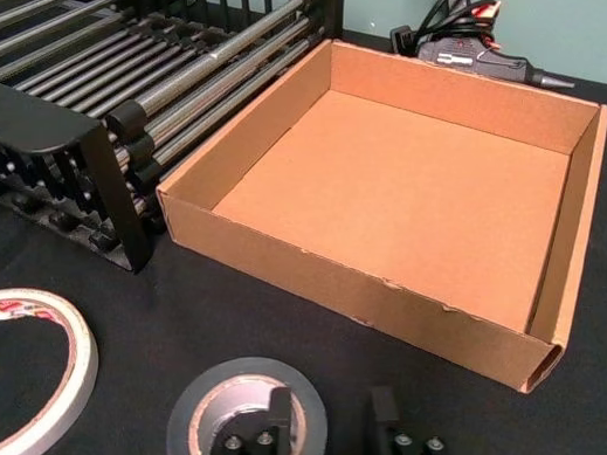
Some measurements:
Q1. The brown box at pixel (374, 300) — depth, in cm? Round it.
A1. 21 centimeters

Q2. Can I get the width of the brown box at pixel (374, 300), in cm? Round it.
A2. 20 centimeters

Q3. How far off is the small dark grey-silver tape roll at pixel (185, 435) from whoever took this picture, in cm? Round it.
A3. 18 centimeters

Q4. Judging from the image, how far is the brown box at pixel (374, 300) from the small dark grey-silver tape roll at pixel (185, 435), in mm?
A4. 98 millimeters

